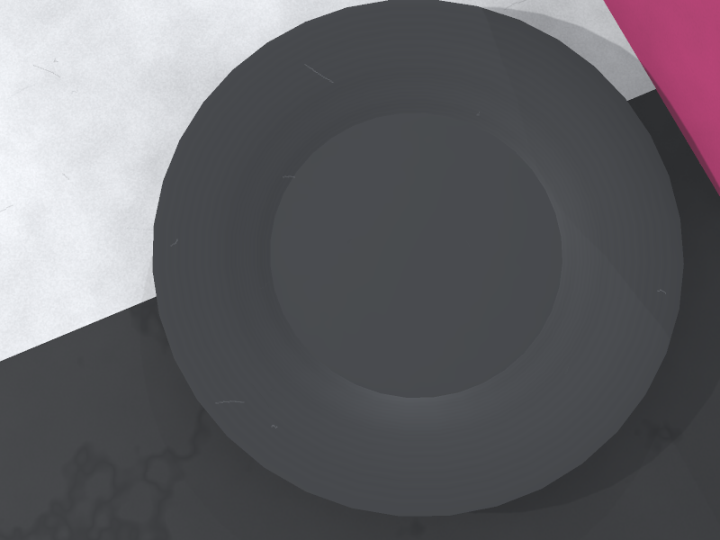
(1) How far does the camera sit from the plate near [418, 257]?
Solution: around 368 millimeters
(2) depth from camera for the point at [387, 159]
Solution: around 375 millimeters
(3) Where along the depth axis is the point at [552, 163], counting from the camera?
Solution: around 372 millimeters
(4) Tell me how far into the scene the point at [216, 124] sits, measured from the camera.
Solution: around 368 millimeters
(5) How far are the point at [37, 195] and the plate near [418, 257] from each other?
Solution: around 138 millimeters
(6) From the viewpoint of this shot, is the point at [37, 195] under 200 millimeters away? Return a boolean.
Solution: false
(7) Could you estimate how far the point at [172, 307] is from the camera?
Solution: around 353 millimeters
